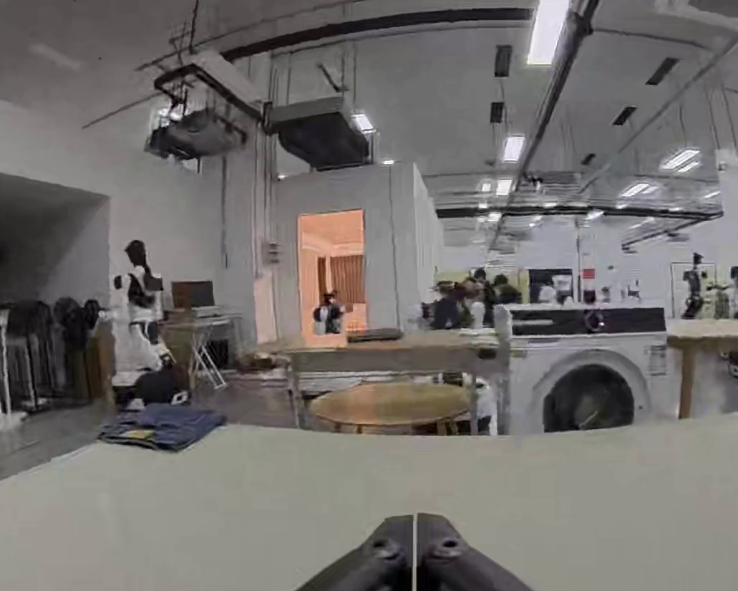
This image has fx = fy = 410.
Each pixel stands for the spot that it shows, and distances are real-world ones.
The straight-line distance between pixel (459, 405) and pixel (363, 478) is 1.04 m.
The straight-line distance between pixel (731, 110) and pixel (734, 123) is 0.24 m.
The straight-line distance between pixel (356, 64) and pixel (250, 165) is 2.71 m.
Measured from the camera, pixel (459, 405) is 1.63 m away.
From the viewpoint of this photo, pixel (731, 110) is 4.40 m away.
The photo places pixel (250, 165) at a depth of 6.13 m.
